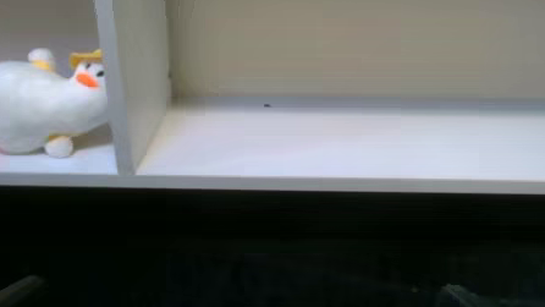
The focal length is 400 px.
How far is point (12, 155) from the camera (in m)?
0.326
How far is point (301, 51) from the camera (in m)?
0.451
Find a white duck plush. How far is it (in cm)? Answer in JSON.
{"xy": [39, 109], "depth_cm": 30.0}
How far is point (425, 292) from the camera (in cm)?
31.3
